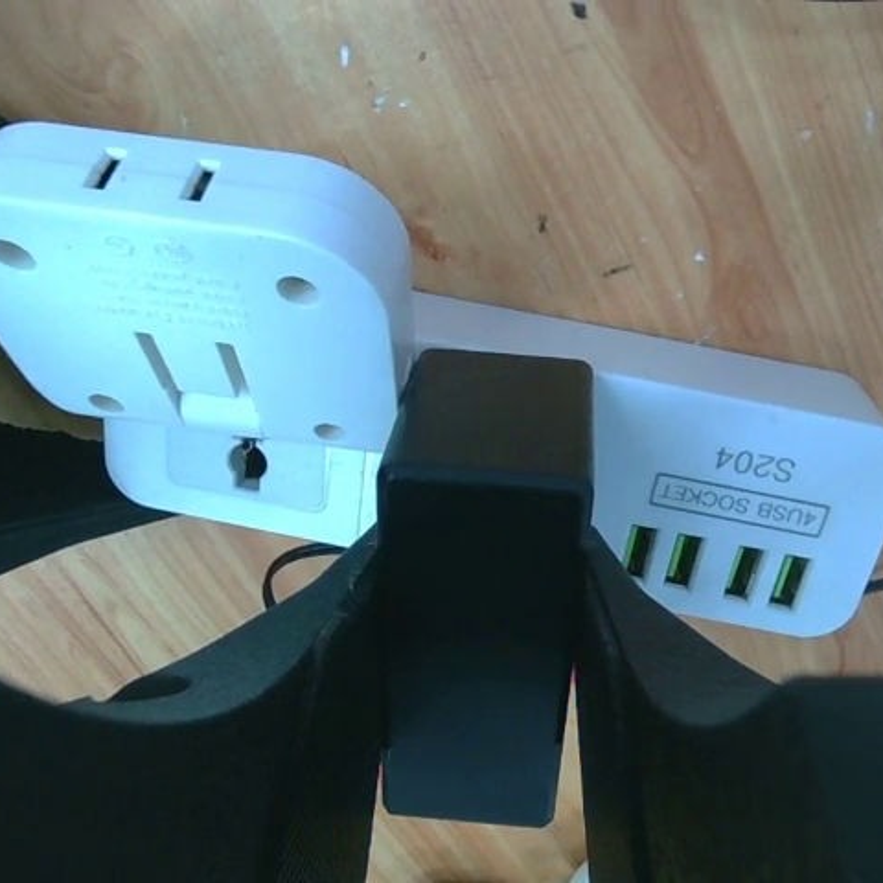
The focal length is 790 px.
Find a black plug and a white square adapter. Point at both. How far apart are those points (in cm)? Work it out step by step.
Black plug: pixel (481, 552), depth: about 11.2 cm
White square adapter: pixel (177, 275), depth: about 10.7 cm
Offset across the image: about 5.6 cm
Depth offset = 11.2 - 10.7 = 0.5 cm
Total distance = sqrt(offset across the image^2 + depth offset^2) = sqrt(5.6^2 + 0.5^2) = 5.6 cm
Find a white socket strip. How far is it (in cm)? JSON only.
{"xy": [701, 444], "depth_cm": 15.0}
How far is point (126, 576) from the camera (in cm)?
21.7
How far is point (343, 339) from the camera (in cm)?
11.5
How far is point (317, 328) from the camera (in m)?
0.113
